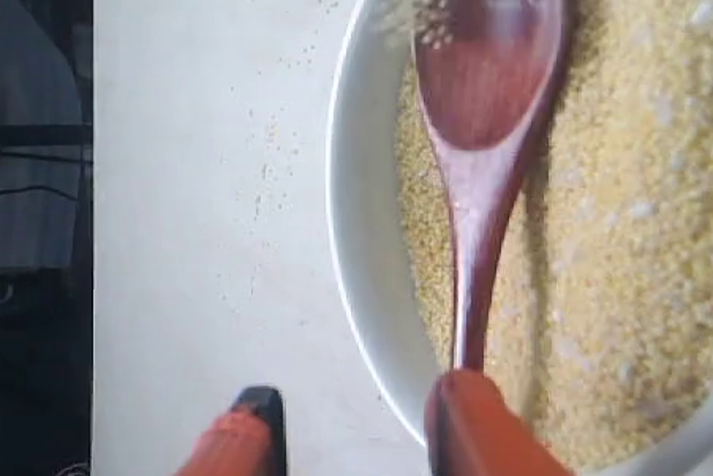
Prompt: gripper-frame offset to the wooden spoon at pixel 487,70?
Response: Right 0.027 metres; up 0.049 metres; forward 0.060 metres.

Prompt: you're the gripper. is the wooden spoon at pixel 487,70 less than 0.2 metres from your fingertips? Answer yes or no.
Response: Yes.

